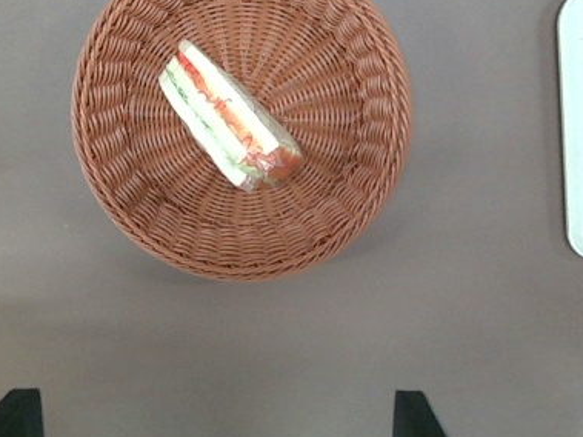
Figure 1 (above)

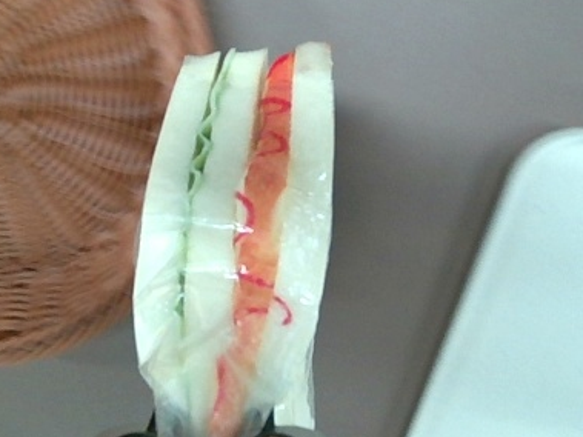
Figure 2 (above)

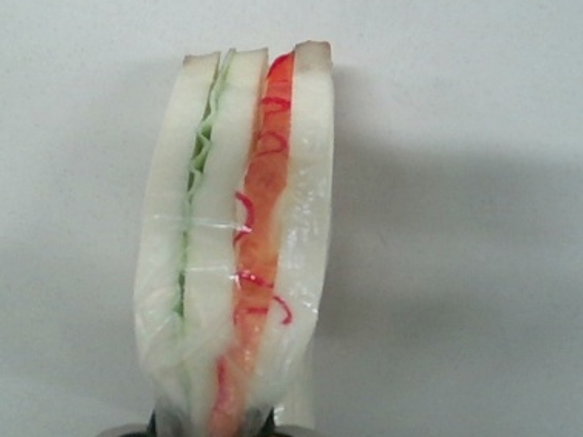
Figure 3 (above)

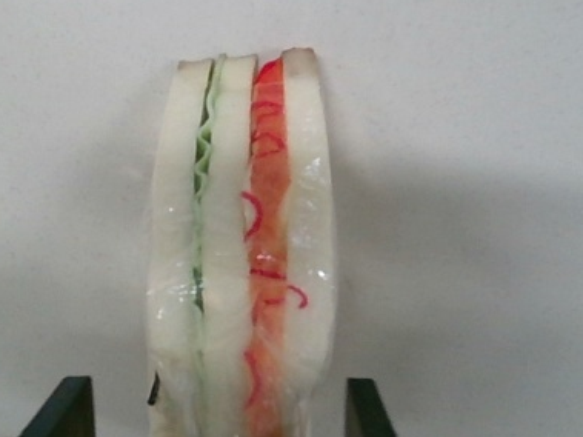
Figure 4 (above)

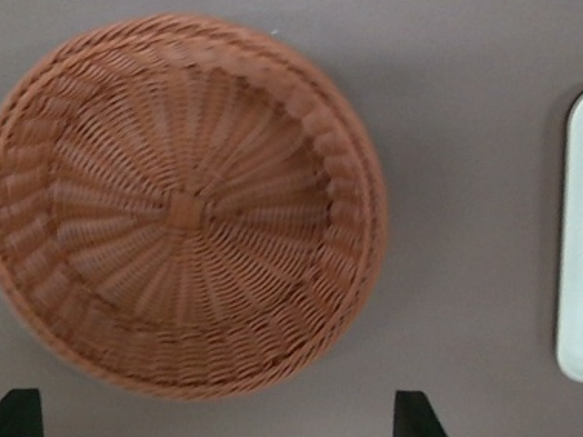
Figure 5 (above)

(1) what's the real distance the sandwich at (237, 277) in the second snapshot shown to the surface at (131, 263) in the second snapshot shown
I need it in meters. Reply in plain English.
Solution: Looks like 0.184 m.
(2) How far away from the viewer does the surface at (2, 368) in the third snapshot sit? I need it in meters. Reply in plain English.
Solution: 0.254 m or so.
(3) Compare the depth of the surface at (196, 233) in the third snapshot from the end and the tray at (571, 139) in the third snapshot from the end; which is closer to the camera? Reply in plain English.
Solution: The closer one is the surface at (196, 233) in the third snapshot from the end.
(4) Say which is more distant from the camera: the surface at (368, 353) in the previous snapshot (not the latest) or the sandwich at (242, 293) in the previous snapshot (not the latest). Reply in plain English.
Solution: The surface at (368, 353) in the previous snapshot (not the latest) is further.
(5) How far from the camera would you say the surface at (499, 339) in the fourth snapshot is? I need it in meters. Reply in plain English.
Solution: Depth: 0.229 m.
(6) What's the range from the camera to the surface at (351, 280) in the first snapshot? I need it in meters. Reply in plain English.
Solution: Approximately 0.615 m.
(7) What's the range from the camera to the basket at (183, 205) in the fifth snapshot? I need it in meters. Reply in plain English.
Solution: Depth: 0.459 m.
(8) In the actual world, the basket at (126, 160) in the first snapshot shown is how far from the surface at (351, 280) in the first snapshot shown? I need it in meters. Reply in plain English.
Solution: Somewhere around 0.253 m.
